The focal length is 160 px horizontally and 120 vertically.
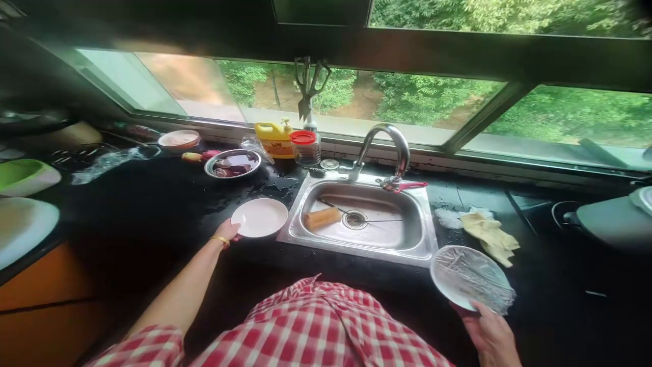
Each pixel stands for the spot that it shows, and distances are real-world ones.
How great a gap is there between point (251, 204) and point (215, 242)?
182 millimetres

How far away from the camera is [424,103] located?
349.3 centimetres

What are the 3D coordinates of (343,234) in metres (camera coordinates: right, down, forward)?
(0.070, 0.281, 0.650)

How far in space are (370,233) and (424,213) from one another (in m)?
0.230

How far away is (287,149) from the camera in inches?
27.62

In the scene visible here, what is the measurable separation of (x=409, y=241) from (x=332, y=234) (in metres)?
0.292

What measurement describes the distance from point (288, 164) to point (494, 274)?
0.792 metres

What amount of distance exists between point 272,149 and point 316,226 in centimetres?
47.3

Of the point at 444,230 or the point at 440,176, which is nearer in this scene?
the point at 444,230

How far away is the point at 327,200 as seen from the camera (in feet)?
2.457

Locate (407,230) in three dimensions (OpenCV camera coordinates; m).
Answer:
(0.318, 0.253, 0.630)

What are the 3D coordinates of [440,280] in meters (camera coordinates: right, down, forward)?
(0.262, 0.298, 0.366)

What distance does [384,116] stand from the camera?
4.225 metres

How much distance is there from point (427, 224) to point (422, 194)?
150 millimetres

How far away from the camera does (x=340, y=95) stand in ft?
13.394

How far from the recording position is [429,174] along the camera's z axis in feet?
2.386

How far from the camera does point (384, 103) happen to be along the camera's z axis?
13.090ft

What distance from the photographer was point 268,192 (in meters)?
0.644

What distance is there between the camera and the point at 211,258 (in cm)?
36.2

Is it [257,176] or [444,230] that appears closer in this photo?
[444,230]

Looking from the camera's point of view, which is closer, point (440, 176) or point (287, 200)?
point (287, 200)
